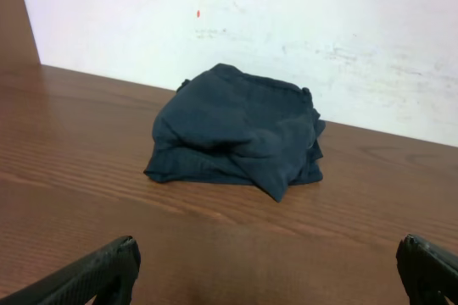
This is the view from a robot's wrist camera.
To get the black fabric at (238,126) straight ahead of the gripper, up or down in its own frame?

down

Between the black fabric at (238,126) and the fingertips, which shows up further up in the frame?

the black fabric at (238,126)

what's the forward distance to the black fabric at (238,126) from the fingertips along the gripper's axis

10.0 inches

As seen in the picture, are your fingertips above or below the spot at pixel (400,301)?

above

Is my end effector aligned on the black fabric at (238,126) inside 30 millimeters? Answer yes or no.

no

